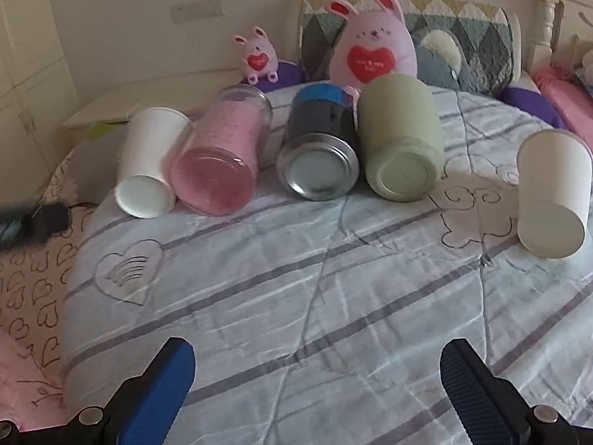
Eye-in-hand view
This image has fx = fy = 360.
[request] Which horizontal direction in the image must a gripper holding the white paper cup located at [148, 163] go to deliver it to the green cup located at [401, 139], right or left?
[reply] Right
[request] As a shutter curtain closes across the frame starting from the right, which is hidden last, the green cup located at [401, 139] or the white paper cup located at [148, 163]?
[reply] The white paper cup
